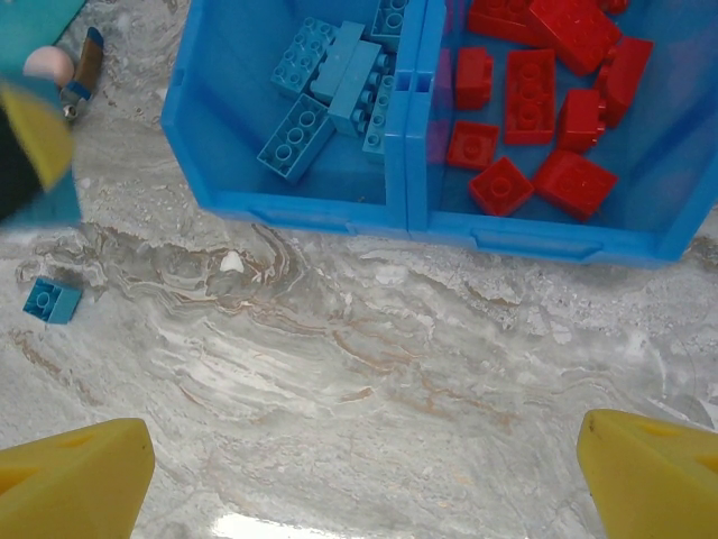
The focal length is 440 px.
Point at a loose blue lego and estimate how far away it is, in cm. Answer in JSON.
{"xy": [53, 300], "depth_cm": 37.1}
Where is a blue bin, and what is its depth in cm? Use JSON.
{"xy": [314, 208], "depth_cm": 29.3}
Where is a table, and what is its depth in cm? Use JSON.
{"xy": [370, 371], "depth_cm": 32.1}
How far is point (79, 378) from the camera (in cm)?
37.5
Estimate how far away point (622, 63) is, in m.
0.289
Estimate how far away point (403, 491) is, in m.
0.301
